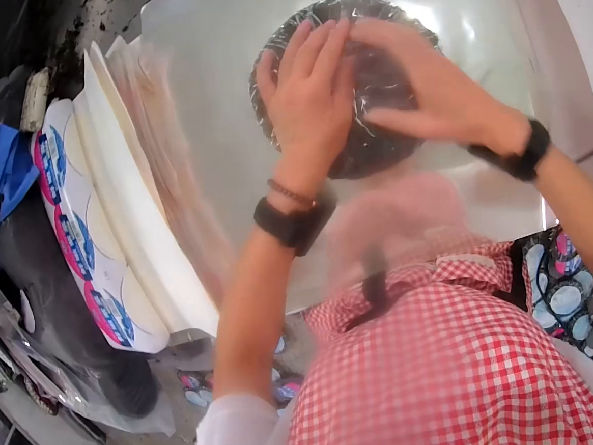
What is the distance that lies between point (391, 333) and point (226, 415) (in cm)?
16.0

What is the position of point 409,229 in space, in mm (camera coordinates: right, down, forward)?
(156, 9, 418)

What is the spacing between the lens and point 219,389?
27.8cm

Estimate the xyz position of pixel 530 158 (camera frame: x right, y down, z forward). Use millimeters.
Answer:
(189, -57, 203)

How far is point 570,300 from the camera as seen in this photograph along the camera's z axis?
93.0 centimetres

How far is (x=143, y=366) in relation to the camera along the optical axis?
0.651 meters

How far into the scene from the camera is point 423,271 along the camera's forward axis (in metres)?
0.330

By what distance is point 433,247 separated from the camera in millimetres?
372

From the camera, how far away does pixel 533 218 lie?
0.356 meters

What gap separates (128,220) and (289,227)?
30.6 cm

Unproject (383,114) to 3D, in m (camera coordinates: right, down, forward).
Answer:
(0.070, -0.093, 0.249)

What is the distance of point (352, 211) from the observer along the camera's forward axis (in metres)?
0.502

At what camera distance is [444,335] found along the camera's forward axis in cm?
18.7

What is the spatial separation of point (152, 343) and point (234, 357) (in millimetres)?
292

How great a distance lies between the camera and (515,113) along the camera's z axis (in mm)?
210
